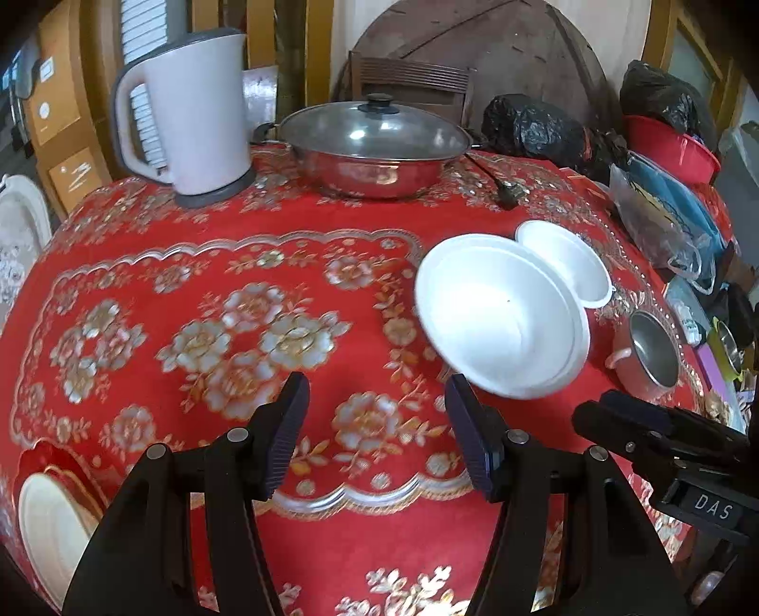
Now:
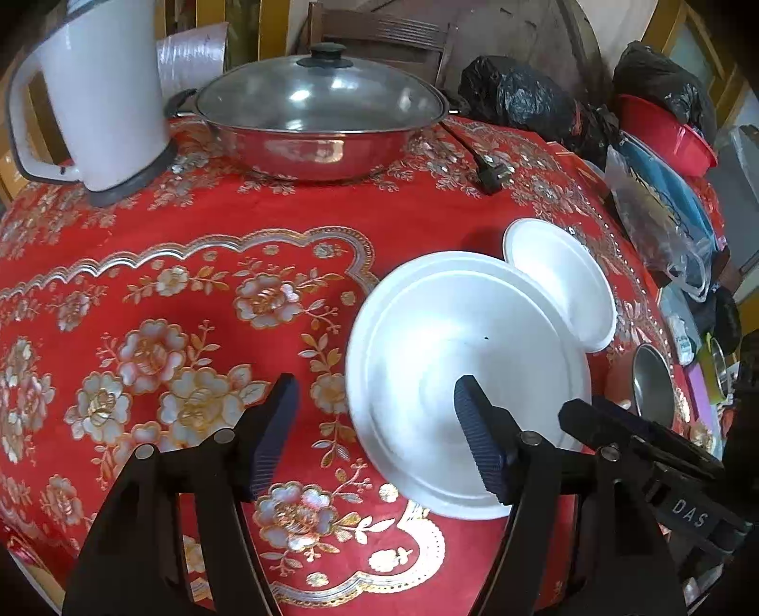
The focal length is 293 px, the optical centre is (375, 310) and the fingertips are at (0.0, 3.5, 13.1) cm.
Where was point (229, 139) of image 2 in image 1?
[309, 162]
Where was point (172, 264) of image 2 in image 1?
[269, 248]
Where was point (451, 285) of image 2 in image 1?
[479, 258]
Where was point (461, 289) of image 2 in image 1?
[486, 261]
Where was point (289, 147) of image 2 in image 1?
[356, 170]
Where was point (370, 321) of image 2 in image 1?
[422, 283]
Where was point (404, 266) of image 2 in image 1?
[442, 243]
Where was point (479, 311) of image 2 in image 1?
[503, 280]
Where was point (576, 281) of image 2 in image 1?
[580, 267]
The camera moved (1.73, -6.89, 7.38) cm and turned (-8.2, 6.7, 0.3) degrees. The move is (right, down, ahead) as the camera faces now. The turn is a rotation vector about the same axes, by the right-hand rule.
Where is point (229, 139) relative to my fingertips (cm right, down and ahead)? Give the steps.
Same point in image 1: (309, 162)
Lens distortion: too large to triangulate
Depth ≈ 19.8 cm
Right of the camera ≈ -12.6 cm
Down from the camera ≈ -14.7 cm
From the fingertips = (right, down, depth) - fingertips = (-12.6, -14.7, 19.8) - (0.0, 3.5, 13.1) = (-12.6, -18.2, 6.7) cm
Between the fingers? no
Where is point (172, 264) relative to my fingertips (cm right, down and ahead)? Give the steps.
Same point in image 1: (269, 248)
Lens distortion: noticeable, but triangulation still works here
Corrected for the turn = (269, 248) rotated by (8.2, -6.7, -0.3) degrees = (222, 199)
Disparity in y = 199 - 264 = -65 px
Pixels from centre = 199 - 310 = -111 px
Depth = (focal length × move down - pixels from centre × move ahead) / disparity = (293 × (-6.89) - (-111) × 7.38) / (-65) = (-2018.77 - (-819.18)) / (-65) = -1199.59 / (-65) = 18.5 cm
Right of the camera ≈ -15.7 cm
Down from the camera ≈ -3.6 cm
From the fingertips = (right, down, depth) - fingertips = (-15.7, -3.6, 18.5) - (0.0, 3.5, 13.1) = (-15.7, -7.1, 5.4) cm
Between the fingers? no
